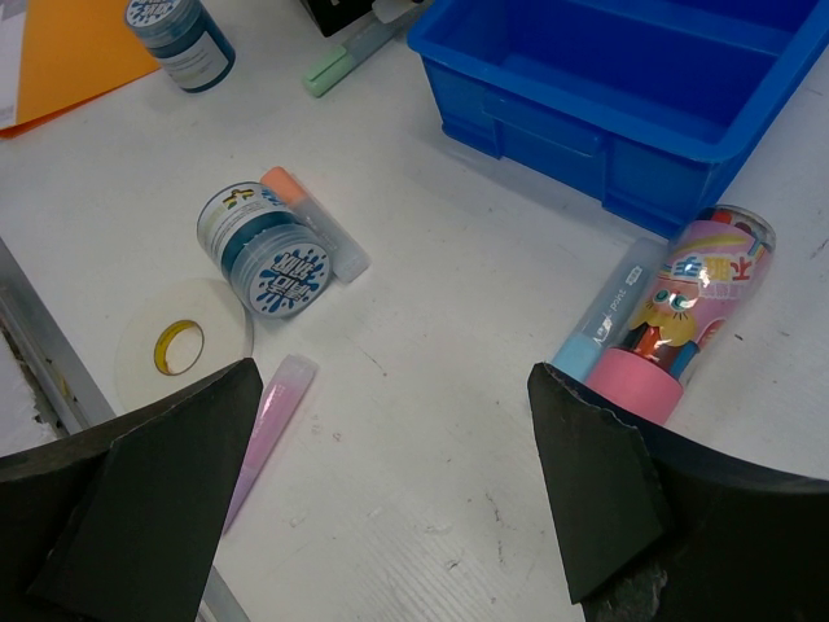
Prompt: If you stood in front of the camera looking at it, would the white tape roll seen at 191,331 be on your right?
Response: yes

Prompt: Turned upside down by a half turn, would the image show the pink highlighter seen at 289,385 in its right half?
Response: yes

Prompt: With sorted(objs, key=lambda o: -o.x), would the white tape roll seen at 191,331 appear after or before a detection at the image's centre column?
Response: after

